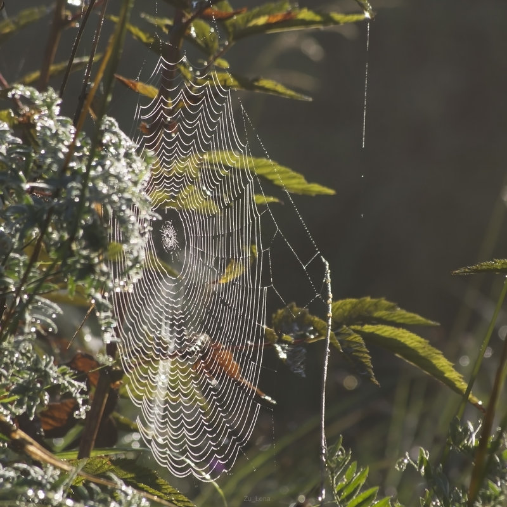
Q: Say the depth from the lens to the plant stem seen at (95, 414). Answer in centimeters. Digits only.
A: 46.0
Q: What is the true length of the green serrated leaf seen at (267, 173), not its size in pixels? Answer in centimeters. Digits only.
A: 6.7
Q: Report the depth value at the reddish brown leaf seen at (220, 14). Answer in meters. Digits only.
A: 0.502
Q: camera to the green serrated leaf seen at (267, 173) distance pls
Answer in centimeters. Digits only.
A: 50.7
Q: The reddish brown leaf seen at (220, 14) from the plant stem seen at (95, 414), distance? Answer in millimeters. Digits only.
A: 201
